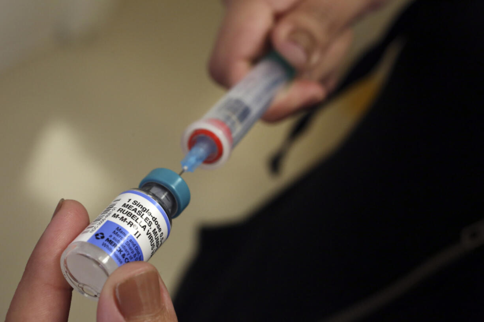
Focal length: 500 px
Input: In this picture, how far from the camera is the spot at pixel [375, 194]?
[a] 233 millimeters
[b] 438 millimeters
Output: a
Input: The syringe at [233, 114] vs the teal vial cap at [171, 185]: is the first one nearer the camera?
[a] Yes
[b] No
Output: b
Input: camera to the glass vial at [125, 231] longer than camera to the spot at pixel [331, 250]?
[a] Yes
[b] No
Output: b
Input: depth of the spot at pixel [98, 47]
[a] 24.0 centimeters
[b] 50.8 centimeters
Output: a
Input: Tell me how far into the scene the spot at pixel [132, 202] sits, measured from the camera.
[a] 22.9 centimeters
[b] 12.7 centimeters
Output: b
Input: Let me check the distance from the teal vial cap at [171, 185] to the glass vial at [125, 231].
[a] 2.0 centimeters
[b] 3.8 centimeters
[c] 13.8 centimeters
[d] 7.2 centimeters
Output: a
